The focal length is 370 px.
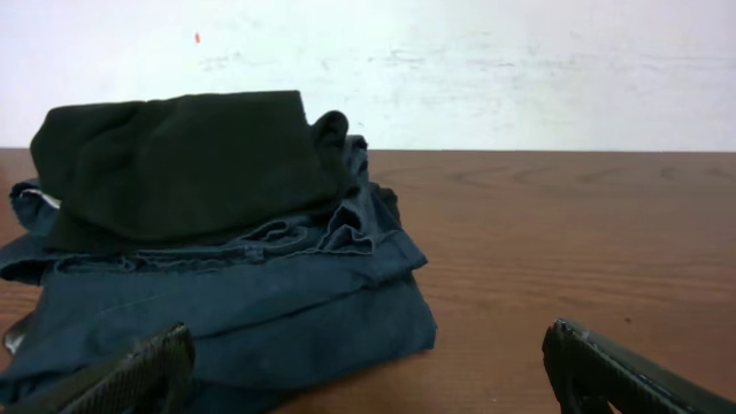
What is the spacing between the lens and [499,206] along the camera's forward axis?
0.47 meters

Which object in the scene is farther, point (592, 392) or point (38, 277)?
point (38, 277)

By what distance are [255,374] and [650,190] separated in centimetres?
56.9

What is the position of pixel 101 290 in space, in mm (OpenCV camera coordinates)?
(-159, 49, 218)

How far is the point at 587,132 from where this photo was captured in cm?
61.5

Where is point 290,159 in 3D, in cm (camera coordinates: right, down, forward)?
(-6.1, -3.6, 28.2)

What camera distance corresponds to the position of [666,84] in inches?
22.78

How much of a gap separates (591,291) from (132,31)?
64.2cm

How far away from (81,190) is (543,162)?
58.0cm

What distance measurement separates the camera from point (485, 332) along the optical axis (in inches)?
11.91

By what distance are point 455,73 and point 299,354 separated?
47.7 centimetres

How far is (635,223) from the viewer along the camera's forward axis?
1.462ft

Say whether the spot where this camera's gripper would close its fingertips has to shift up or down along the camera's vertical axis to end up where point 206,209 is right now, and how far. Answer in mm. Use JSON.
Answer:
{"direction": "up", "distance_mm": 32}

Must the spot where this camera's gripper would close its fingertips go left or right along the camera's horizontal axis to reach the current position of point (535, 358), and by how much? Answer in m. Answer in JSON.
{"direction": "right", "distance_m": 0.126}

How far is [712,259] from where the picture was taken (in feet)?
1.28

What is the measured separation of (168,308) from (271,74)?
42.0cm

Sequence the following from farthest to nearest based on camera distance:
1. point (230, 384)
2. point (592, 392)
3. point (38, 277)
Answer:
1. point (38, 277)
2. point (230, 384)
3. point (592, 392)

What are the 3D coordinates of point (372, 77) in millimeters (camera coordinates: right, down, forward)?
(1, -193, 554)

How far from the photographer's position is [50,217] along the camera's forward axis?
23.8 cm

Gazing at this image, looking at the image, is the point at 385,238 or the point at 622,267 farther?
the point at 622,267

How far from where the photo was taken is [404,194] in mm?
490

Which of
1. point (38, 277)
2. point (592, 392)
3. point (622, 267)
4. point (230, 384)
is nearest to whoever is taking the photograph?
point (592, 392)

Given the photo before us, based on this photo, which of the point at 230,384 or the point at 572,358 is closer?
the point at 572,358

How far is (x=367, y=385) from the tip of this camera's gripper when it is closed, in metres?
0.19

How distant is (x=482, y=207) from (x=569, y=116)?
10.48 inches

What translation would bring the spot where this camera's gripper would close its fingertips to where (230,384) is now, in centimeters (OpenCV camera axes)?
(-7.4, 6.0, 10.2)

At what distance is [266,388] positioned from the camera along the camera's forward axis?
20.3 cm
